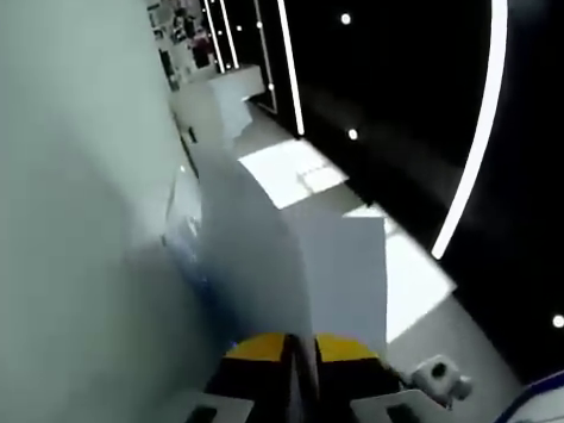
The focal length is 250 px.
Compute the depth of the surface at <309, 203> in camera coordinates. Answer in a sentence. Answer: I'd say 3.72 meters.
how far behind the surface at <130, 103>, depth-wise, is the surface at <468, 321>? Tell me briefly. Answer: 1.72 meters.
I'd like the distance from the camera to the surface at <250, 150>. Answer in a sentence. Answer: I'd estimate 5.12 meters.
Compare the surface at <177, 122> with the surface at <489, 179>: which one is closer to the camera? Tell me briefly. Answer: The surface at <177, 122>, I think.
